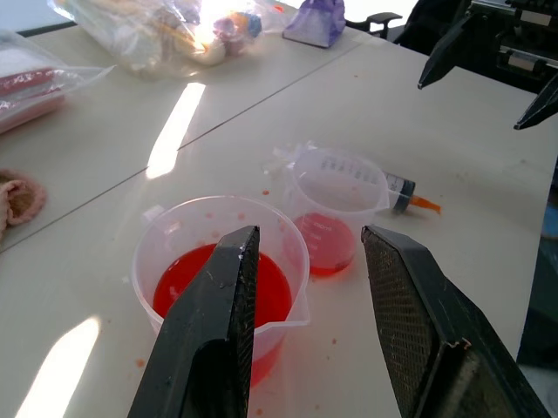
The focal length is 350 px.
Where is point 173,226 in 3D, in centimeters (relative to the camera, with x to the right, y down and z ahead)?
(-6.5, 1.1, 21.6)

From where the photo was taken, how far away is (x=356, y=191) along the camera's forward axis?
298 mm

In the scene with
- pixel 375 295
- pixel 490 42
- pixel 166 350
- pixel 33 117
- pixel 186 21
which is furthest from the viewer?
pixel 186 21

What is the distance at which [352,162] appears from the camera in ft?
0.996

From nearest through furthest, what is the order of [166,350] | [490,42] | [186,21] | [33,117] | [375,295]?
1. [166,350]
2. [375,295]
3. [490,42]
4. [33,117]
5. [186,21]

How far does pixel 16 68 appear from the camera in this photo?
37.0 centimetres

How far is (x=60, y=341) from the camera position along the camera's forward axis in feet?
0.792

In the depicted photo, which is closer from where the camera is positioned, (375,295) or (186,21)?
(375,295)

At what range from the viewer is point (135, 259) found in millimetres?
182

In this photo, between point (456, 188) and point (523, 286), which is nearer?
point (523, 286)

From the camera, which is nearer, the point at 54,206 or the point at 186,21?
the point at 54,206

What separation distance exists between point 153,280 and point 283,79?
42.6 centimetres

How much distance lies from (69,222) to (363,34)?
67.9cm

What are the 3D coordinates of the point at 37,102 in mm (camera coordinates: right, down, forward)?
(-266, -120, 379)

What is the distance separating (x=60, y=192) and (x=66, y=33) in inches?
14.47

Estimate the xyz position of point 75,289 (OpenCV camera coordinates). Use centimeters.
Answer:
(-15.9, 6.3, 26.9)

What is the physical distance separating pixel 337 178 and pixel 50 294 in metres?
0.250

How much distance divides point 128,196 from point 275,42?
44.8cm

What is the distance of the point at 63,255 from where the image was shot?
0.946ft

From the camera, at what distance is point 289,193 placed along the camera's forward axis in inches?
11.56

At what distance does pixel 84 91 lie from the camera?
1.499ft

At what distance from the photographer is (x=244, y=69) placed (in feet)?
1.809

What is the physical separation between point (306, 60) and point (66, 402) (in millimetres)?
578
